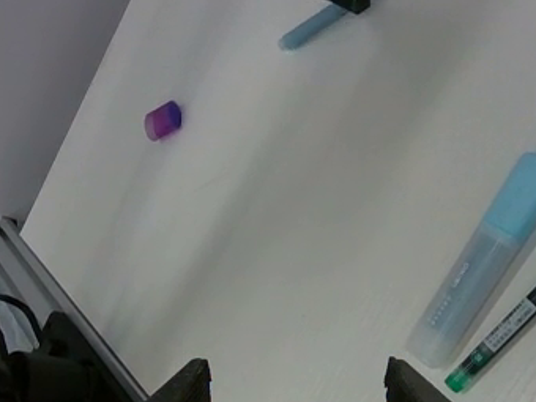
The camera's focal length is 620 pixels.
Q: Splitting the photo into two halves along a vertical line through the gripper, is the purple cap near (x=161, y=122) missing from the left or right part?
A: Right
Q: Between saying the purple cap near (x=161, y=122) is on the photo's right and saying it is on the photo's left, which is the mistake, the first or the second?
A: The first
